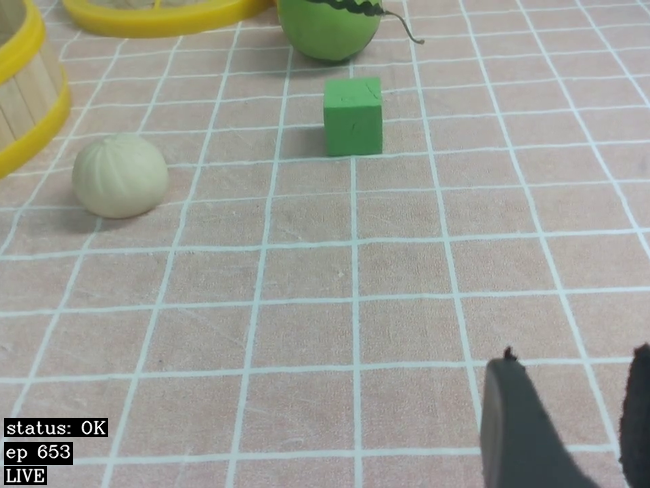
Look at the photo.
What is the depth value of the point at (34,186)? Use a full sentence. The camera's distance to the point at (34,186) comes out to 387 millimeters.
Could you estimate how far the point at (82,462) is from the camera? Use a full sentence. The camera is separated from the point at (82,462) by 246 millimeters.
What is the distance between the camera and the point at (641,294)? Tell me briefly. The point at (641,294) sits 283 millimeters from the camera.
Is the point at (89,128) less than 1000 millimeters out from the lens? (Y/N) Y
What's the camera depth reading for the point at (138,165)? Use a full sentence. The camera sees the point at (138,165) at a depth of 339 millimeters.
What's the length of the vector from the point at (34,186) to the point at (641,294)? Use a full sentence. The vector from the point at (34,186) to the point at (641,294) has a length of 348 millimeters.
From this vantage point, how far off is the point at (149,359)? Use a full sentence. In camera coordinates, the point at (149,359) has a depth of 281 millimeters.
